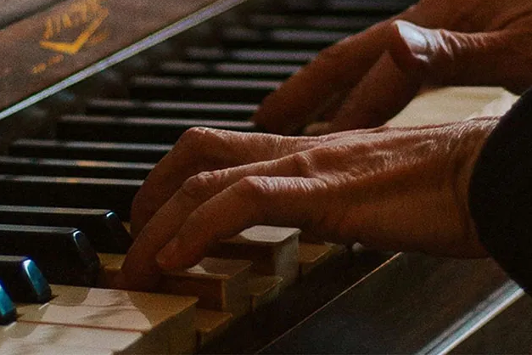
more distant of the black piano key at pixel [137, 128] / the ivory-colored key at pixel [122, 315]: the black piano key
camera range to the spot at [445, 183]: 58.4 centimeters
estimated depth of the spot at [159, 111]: 75.0 centimeters
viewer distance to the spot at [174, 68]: 79.5 centimeters
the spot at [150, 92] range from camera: 77.1 centimeters
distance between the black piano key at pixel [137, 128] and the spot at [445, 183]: 18.0 centimeters
